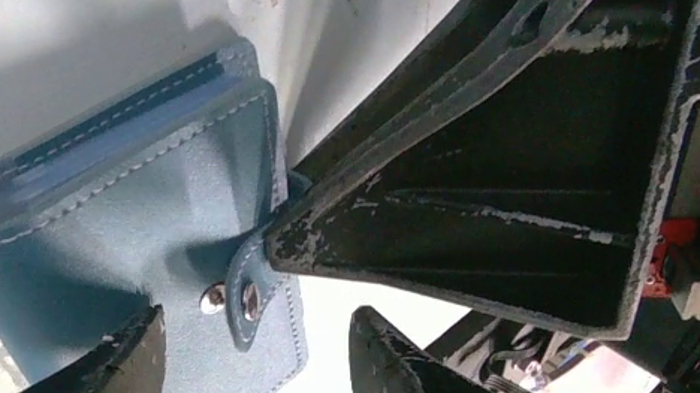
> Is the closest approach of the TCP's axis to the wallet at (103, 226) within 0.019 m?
No
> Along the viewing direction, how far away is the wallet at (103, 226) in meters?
About 0.128 m
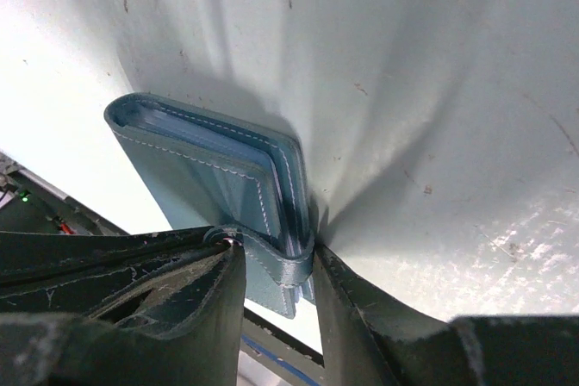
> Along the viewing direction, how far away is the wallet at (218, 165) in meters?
About 0.107 m
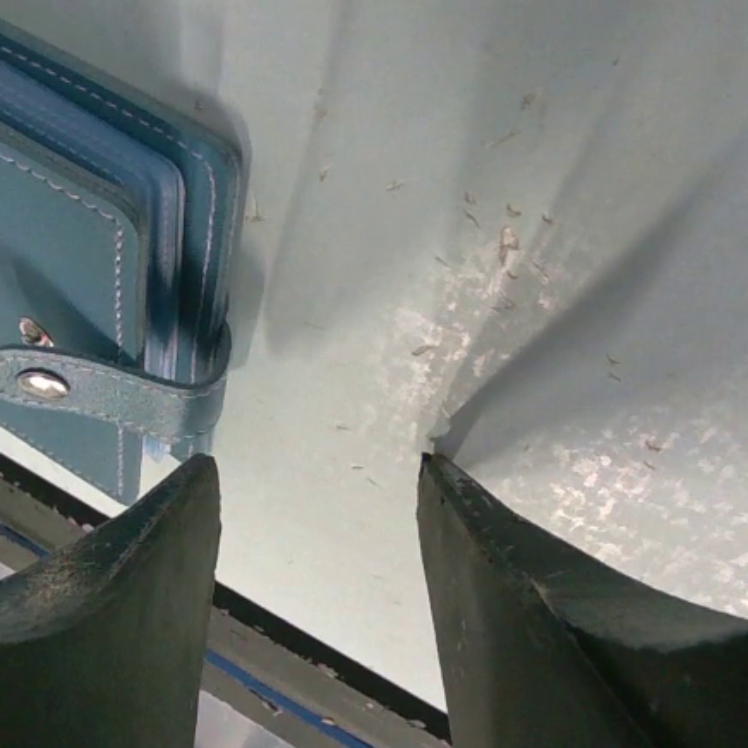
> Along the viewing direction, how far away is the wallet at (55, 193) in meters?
About 0.109 m
